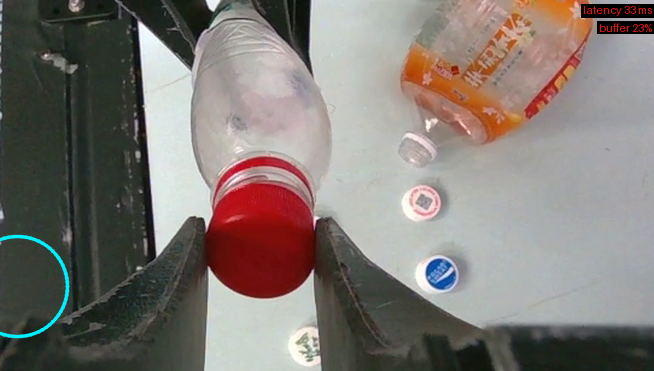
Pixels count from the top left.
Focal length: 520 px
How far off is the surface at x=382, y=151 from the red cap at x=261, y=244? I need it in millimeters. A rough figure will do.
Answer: 334 mm.
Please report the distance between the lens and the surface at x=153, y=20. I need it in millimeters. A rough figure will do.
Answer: 220 mm.
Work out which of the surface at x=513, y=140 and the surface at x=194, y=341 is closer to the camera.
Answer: The surface at x=194, y=341.
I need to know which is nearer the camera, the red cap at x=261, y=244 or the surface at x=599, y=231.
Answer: The red cap at x=261, y=244.
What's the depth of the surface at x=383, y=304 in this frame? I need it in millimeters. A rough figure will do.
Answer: 87 mm.
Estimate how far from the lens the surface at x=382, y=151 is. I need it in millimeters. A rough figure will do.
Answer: 457 mm.
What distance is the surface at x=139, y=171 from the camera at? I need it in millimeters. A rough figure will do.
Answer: 422 mm.
